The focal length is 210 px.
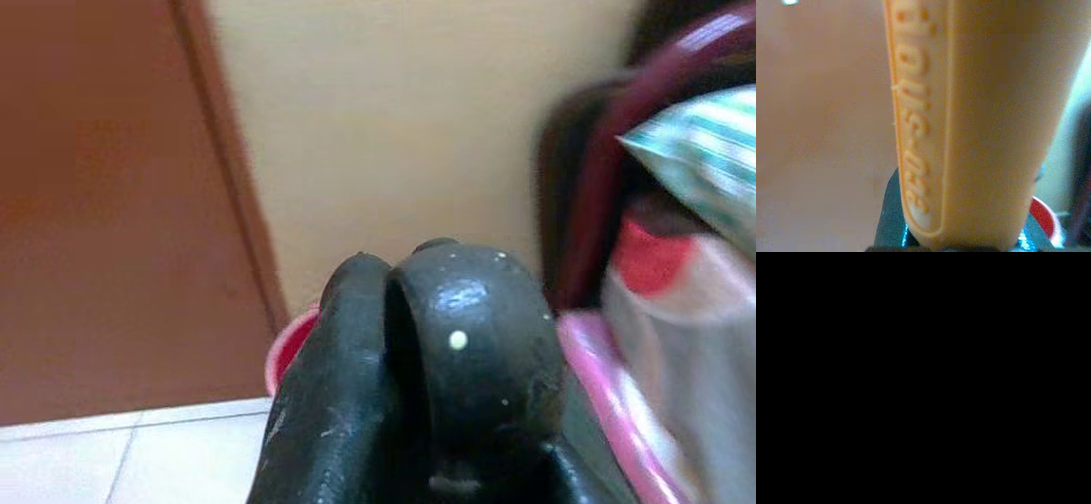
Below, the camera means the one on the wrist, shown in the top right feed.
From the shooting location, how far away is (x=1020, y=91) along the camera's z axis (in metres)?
0.046

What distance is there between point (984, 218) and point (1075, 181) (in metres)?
1.018

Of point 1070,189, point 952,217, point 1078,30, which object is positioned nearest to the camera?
point 1078,30

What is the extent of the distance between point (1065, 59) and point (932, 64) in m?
0.029

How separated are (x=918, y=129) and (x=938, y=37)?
2.4 centimetres

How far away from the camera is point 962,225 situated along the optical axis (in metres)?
0.064

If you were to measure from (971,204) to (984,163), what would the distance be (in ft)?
0.047

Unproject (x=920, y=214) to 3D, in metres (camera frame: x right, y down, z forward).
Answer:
(-0.002, 0.029, 0.069)

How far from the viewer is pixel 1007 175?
5.6 centimetres

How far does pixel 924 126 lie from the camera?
57 millimetres

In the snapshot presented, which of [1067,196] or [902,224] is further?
[1067,196]

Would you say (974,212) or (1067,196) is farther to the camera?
(1067,196)

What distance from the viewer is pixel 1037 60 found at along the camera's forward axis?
43 mm

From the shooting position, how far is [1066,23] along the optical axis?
0.041 meters

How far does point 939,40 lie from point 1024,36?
17 millimetres

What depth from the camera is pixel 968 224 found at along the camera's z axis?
63mm

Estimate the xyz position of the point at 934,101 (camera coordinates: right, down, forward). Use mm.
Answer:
(2, -6, 53)

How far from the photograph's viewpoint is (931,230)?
68 millimetres

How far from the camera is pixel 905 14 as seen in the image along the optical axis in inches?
1.88

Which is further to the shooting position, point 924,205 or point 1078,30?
point 924,205

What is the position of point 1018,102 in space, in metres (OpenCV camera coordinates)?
(0.020, -0.005, 0.047)

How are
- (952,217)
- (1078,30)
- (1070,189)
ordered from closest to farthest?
(1078,30) → (952,217) → (1070,189)
